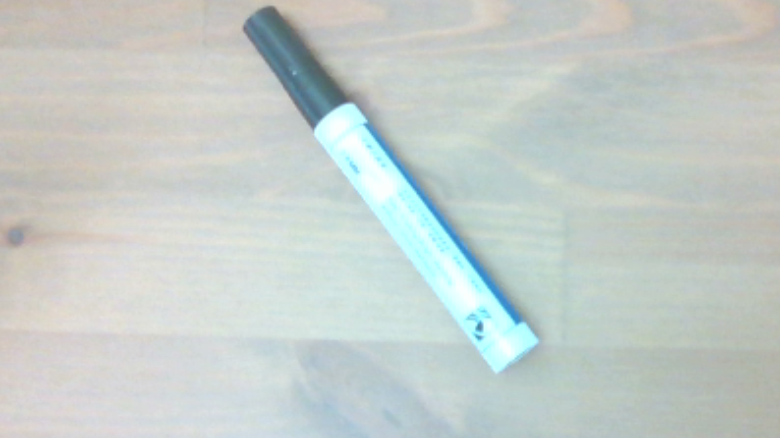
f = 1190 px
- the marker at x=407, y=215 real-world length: 13.7 centimeters
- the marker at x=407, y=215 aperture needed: 1.6 centimeters
